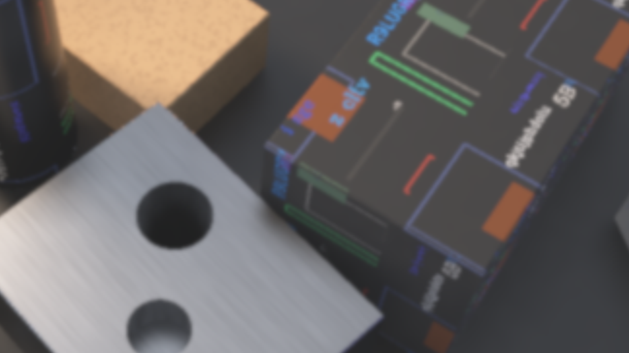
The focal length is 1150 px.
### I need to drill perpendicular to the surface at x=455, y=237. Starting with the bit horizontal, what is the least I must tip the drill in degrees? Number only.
90

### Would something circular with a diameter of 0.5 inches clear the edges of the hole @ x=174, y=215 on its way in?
yes

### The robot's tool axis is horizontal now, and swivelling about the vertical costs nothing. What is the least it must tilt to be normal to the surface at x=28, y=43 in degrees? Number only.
0

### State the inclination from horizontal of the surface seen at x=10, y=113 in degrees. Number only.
90

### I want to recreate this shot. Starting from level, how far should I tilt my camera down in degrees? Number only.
59

